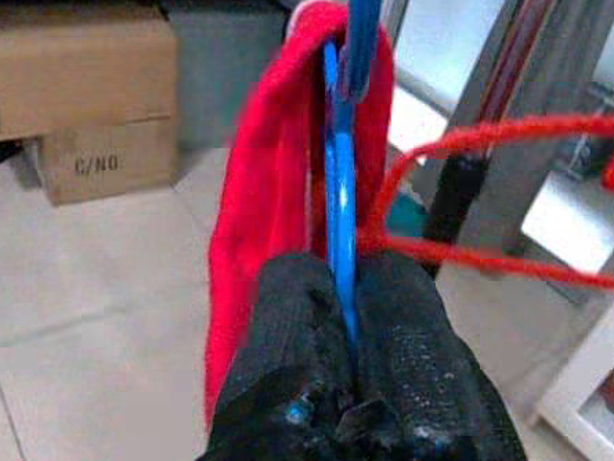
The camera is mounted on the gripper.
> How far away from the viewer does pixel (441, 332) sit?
71 millimeters
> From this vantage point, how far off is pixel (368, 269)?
90 millimeters
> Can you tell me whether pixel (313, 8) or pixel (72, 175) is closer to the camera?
pixel (313, 8)
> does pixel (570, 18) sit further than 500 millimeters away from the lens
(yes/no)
yes
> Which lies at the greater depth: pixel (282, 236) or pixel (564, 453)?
pixel (564, 453)
